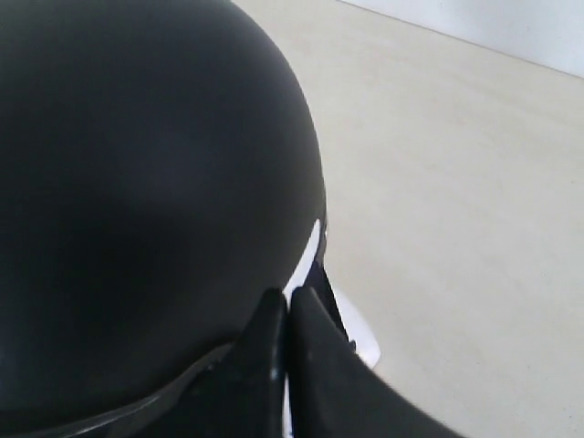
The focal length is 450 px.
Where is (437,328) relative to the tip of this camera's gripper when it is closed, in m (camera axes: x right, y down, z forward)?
(0.139, 0.090, 0.305)

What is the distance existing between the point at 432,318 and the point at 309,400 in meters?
0.395

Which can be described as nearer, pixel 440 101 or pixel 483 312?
pixel 483 312

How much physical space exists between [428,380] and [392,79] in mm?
386

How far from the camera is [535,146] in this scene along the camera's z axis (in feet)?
1.588

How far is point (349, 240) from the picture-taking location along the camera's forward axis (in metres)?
0.510

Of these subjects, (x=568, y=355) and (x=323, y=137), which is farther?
(x=323, y=137)

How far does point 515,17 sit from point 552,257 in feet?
0.856

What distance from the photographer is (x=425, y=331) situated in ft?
1.404

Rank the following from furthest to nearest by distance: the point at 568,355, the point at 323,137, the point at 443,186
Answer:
the point at 323,137
the point at 443,186
the point at 568,355

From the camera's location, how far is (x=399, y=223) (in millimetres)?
498

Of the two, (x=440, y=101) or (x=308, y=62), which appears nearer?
(x=440, y=101)

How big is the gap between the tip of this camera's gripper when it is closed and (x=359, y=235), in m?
0.396

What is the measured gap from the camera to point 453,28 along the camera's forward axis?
1.899 feet

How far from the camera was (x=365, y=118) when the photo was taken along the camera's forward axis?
597mm

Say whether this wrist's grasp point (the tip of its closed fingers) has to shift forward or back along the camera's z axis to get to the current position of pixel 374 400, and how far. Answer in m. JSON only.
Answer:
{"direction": "back", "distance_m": 0.051}

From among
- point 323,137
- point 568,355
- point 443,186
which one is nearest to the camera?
point 568,355

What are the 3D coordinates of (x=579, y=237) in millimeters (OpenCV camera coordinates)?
(267, 35, 420)

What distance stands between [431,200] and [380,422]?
0.460 meters

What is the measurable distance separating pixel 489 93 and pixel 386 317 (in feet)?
0.977

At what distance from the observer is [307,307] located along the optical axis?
10.2cm

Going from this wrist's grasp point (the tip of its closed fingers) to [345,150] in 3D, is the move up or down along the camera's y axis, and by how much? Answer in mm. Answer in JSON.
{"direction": "up", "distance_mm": 96}

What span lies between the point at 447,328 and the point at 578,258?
13.3cm

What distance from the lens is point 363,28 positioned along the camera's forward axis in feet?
2.272

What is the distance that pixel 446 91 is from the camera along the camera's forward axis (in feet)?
1.865

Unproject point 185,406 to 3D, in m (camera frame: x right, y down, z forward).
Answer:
(-0.015, 0.030, 0.066)

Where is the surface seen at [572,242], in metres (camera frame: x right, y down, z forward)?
(0.261, 0.040, 0.420)
